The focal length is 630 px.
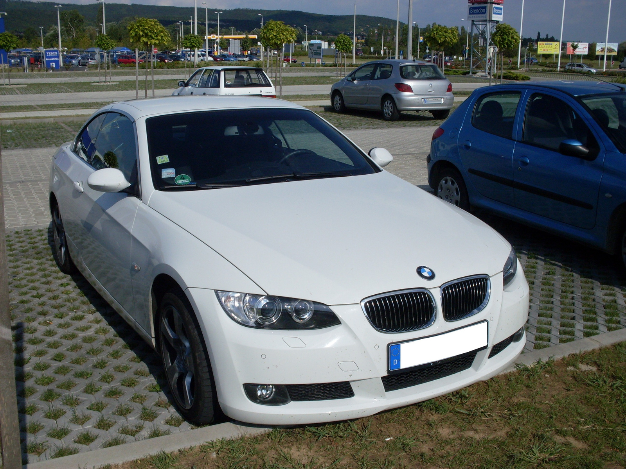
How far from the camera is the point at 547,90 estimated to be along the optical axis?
5930 millimetres

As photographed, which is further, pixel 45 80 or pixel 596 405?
pixel 45 80

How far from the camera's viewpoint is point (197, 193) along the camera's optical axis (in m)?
3.56

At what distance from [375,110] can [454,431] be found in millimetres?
16404

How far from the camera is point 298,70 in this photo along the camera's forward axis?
53938 millimetres

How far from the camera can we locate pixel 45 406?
3.28m

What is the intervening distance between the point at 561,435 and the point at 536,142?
11.6 feet

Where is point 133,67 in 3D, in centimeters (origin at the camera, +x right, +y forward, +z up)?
(-1767, 6166, 1652)

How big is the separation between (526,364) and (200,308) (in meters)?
1.98

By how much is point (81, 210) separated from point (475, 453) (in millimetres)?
3069

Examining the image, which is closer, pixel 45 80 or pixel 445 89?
pixel 445 89

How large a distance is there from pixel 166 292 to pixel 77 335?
4.86 feet

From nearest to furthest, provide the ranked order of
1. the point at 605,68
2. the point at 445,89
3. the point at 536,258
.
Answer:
the point at 536,258, the point at 445,89, the point at 605,68

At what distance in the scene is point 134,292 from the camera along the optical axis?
3.47 metres

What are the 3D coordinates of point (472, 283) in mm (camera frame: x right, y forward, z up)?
(759, 2971, -231)

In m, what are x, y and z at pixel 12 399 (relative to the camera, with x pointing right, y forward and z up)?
(-1.03, 2.14, -0.56)

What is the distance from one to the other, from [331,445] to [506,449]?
80 cm

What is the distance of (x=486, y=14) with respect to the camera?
65250mm

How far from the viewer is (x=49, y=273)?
5.50 meters

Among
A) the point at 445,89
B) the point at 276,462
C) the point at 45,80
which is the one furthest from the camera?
the point at 45,80

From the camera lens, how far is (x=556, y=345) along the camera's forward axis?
391cm

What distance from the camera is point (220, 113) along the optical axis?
4.17 m

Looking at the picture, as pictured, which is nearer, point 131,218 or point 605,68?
point 131,218
